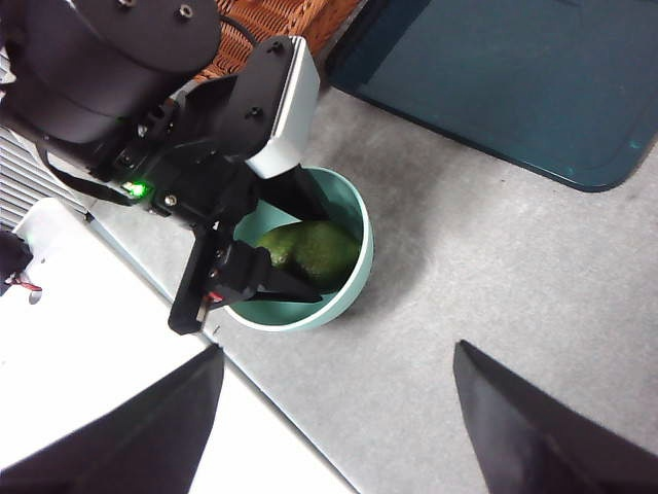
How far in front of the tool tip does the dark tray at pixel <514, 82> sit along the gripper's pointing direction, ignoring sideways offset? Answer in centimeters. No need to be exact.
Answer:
27 cm
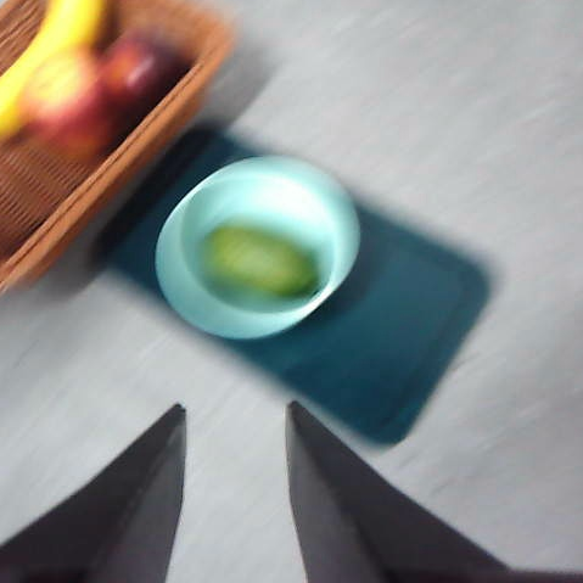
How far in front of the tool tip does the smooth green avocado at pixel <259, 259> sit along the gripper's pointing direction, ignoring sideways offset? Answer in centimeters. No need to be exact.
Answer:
23 cm
